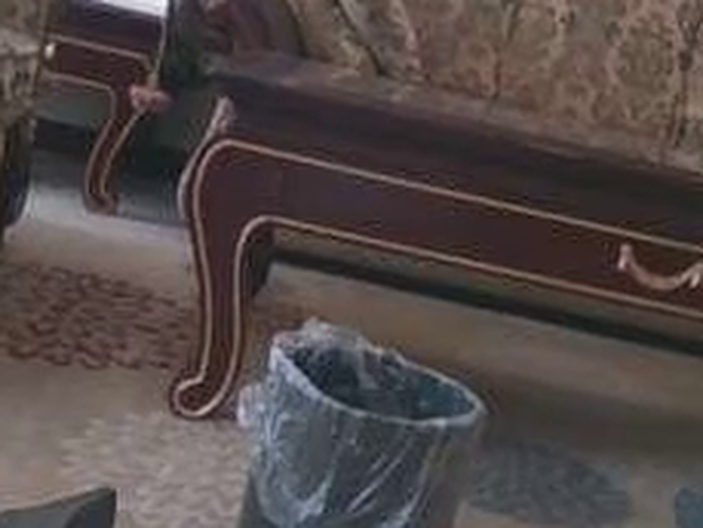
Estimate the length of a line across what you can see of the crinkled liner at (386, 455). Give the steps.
True size ≈ 24.0 cm
Opposite edges: (241, 409), (466, 481)
Apparent size = √((466 − 241)² + (481 − 409)²) = 236 px
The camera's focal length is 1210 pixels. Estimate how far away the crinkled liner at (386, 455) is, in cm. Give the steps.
Depth = focal length × true size ÷ apparent size = 1210 × 24.0 ÷ 236 = 123.1 cm
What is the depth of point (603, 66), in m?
3.426
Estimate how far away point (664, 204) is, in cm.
170.2
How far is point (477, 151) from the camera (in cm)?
168.3
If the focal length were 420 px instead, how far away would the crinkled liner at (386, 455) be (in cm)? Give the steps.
Depth = focal length × true size ÷ apparent size = 420 × 24.0 ÷ 236 = 42.7 cm
